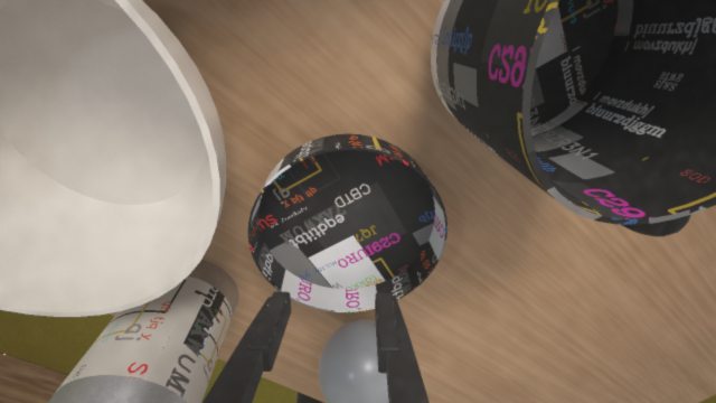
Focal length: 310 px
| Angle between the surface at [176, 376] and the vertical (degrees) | 0° |
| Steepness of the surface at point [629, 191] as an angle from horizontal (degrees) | 90° |
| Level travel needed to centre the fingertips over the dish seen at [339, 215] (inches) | 0.4 inches |
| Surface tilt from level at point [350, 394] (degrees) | 35° |
